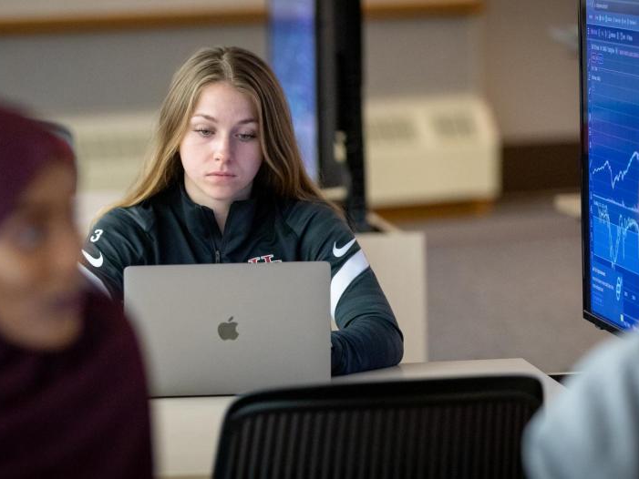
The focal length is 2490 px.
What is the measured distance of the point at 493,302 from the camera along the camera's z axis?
35.5 ft

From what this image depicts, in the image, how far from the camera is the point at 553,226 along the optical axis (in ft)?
45.0

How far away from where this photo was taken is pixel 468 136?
46.9ft

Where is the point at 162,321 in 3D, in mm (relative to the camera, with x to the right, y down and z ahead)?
(-245, 129, 3893)

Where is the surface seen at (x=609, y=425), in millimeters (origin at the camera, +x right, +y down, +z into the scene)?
(283, 182, 2434)

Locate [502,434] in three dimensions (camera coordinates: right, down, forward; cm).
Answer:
(23, 24, 311)

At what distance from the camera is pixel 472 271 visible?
469 inches

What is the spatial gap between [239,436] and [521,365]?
5.03 feet

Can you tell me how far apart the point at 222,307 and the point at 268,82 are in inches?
50.3

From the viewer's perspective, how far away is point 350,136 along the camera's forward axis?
7892mm

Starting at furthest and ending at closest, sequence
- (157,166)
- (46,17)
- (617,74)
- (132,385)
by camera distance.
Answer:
(46,17)
(157,166)
(617,74)
(132,385)

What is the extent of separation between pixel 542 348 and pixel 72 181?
696 centimetres

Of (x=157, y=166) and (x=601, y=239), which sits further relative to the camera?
(x=157, y=166)

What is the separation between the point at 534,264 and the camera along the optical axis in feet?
39.8

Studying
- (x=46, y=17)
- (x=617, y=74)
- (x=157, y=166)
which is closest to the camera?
(x=617, y=74)

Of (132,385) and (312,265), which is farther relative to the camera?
(312,265)

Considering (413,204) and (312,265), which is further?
(413,204)

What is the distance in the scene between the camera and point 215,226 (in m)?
5.12

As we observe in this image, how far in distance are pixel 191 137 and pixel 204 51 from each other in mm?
341

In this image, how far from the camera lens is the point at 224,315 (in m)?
3.91

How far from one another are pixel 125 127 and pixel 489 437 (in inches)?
419

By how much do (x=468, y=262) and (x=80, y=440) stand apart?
9.80 metres

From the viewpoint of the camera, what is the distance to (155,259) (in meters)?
5.08
